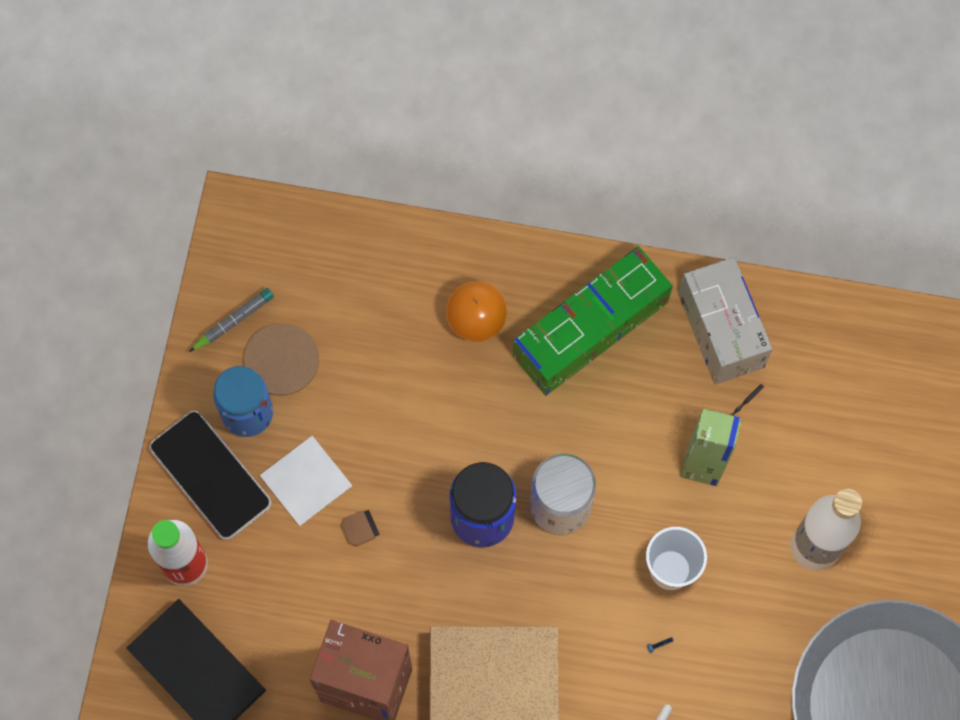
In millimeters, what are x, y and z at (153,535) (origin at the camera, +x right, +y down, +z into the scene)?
(-364, 196, 2366)

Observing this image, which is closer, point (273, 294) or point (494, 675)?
point (494, 675)

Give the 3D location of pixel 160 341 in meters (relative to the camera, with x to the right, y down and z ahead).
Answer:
(-0.510, -0.030, 3.388)

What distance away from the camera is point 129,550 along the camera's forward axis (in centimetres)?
253.4

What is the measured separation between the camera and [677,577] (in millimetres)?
2523

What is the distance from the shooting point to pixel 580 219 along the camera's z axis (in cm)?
345.1

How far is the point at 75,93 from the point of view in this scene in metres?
3.513

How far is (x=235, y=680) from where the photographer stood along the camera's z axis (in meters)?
2.468

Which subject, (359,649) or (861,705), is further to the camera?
(861,705)

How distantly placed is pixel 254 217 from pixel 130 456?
796 millimetres

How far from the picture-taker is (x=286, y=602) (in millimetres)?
2517

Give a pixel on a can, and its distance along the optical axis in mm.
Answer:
(562, 494), 2443 mm

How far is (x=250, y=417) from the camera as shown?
8.187ft

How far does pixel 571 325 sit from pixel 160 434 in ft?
1.686

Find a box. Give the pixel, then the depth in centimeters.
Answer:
(195, 666), 247.2 centimeters

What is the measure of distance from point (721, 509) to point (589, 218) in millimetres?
995

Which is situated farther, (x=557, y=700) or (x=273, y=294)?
(x=273, y=294)

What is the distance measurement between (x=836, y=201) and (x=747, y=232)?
0.157 metres

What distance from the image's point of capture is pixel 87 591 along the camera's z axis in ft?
10.729
